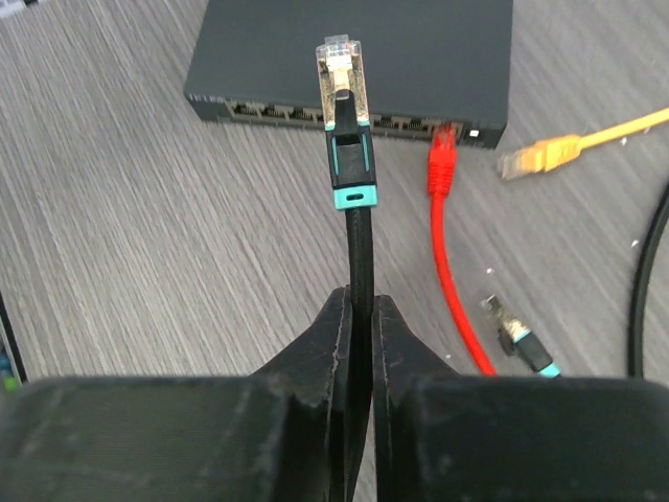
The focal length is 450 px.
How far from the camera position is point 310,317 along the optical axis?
21.6 centimetres

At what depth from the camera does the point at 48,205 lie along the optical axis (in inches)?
9.75

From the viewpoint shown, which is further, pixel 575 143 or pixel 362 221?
pixel 575 143

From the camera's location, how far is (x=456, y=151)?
0.760 feet

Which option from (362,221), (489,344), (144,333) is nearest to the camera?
(362,221)

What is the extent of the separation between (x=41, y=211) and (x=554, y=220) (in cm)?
26.3

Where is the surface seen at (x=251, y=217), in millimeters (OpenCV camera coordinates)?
(-41, -17, 234)

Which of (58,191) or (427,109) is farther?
(58,191)

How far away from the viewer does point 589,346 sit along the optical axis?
19.8 cm

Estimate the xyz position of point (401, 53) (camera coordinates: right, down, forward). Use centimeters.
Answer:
(3.4, -9.7, 22.1)

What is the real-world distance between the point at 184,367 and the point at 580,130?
232mm

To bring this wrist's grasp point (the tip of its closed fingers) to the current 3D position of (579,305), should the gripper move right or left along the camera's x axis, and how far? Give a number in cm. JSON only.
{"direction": "right", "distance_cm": 10.6}

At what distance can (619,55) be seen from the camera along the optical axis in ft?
0.78

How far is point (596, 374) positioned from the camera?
0.636 ft

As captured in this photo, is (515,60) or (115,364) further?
(515,60)

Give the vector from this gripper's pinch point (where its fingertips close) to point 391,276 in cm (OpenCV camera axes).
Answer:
(1.8, -0.5, 6.8)

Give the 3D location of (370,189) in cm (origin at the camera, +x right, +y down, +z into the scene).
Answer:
(0.9, -1.5, 11.3)

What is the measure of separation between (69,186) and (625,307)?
0.29 meters

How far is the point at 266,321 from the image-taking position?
218mm

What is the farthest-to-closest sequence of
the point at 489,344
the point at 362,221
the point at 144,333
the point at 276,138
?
the point at 276,138
the point at 144,333
the point at 489,344
the point at 362,221

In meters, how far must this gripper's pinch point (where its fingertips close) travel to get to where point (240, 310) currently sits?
0.09

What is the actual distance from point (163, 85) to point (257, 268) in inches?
4.78

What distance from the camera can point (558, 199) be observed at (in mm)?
218

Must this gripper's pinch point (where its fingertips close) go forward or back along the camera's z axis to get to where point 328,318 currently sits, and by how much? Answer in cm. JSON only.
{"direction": "back", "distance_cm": 3.0}

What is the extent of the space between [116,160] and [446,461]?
0.854ft

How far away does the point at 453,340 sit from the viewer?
20.6 cm

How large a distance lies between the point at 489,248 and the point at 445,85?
82mm
